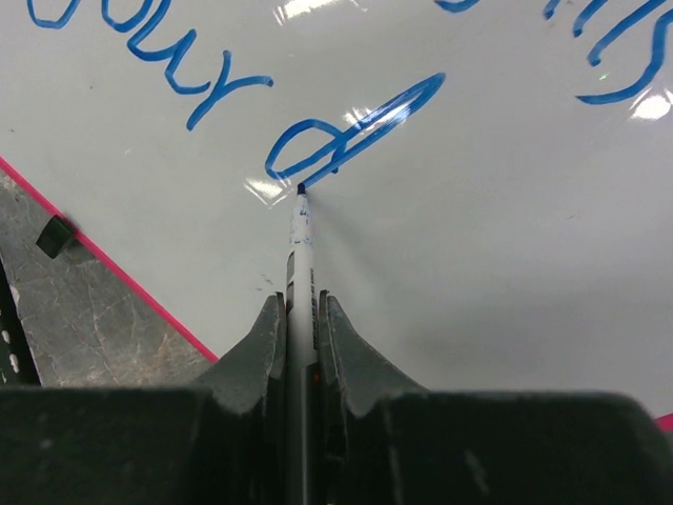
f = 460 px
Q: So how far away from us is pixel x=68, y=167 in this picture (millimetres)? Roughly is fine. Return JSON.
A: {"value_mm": 217}
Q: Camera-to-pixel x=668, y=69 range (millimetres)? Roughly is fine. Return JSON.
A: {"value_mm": 131}
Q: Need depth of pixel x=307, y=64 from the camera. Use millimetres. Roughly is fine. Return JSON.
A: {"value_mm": 159}
